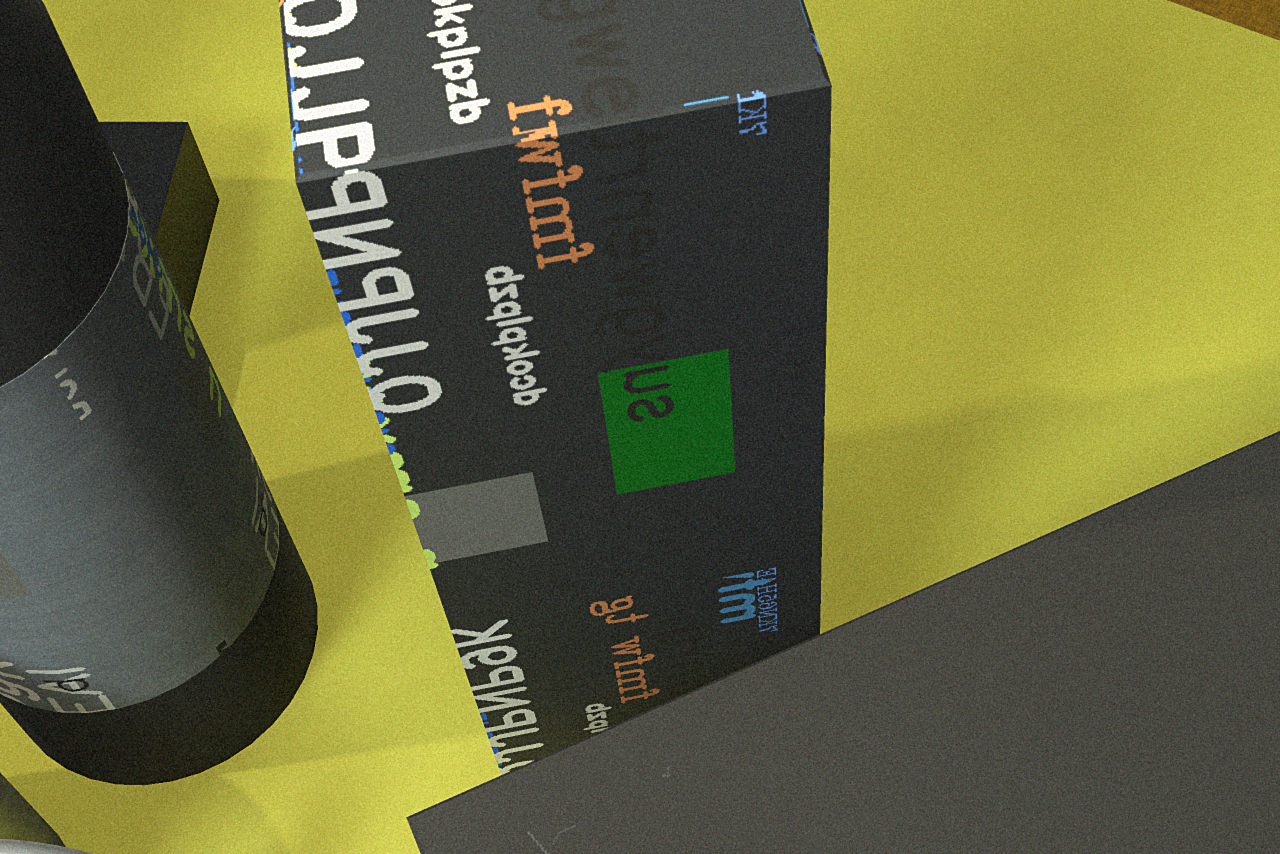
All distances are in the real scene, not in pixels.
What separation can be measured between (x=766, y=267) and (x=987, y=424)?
0.639 ft

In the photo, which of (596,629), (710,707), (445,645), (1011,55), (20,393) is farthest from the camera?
(1011,55)

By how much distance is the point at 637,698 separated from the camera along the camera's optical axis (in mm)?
392

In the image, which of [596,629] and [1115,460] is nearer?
[596,629]

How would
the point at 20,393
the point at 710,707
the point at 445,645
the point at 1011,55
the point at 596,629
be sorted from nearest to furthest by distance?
the point at 20,393, the point at 710,707, the point at 596,629, the point at 445,645, the point at 1011,55

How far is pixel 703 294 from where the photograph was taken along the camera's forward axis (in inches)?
11.01

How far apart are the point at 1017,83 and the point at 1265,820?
0.866ft

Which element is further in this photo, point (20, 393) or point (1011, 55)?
point (1011, 55)

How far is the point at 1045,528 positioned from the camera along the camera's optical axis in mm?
440

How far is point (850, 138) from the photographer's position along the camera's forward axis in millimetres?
514

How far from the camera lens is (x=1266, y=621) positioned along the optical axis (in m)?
0.339

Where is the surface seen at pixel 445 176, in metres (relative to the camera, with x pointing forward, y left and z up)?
(0.248, 0.027, 0.034)

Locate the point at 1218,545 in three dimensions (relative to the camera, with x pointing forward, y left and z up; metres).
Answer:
(0.349, -0.112, -0.023)

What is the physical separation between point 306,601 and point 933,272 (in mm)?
187

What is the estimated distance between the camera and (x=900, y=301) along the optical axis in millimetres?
481

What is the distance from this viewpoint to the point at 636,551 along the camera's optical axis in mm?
340

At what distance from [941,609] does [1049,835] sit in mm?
48

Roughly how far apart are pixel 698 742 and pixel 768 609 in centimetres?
4.4

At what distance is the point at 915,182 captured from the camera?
0.503 metres

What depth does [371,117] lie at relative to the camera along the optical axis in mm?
249

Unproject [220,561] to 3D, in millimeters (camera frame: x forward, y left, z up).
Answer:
(375, 87, -28)

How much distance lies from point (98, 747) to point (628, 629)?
5.01 inches
